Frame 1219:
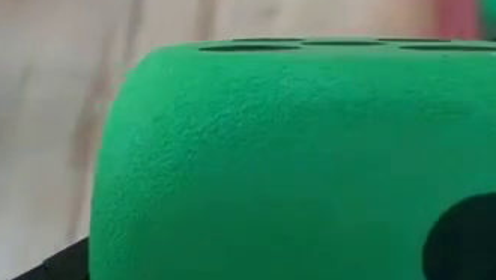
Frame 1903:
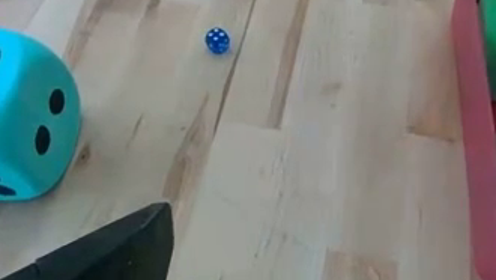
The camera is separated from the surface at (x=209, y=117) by 35.0 cm.
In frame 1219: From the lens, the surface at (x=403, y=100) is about 6.0 cm away.
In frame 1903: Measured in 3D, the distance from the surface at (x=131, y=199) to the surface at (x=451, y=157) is 21.4 cm.
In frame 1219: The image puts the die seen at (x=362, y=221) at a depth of 6.2 cm.
